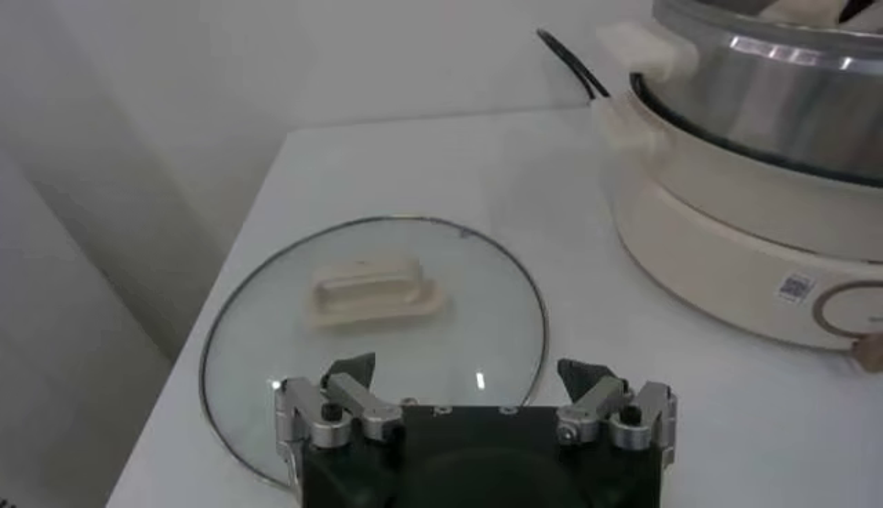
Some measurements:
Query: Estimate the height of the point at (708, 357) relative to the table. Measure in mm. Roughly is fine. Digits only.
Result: 0
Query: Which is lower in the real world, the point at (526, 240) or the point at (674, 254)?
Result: point at (526, 240)
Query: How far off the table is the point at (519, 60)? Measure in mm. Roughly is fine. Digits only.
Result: 72
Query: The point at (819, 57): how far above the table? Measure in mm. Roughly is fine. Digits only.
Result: 209
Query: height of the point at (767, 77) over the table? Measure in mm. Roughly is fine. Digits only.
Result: 193
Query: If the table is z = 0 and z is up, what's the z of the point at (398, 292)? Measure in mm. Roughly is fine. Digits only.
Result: 42
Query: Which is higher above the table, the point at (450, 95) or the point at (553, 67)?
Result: point at (553, 67)
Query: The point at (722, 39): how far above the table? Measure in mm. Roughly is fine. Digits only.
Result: 207
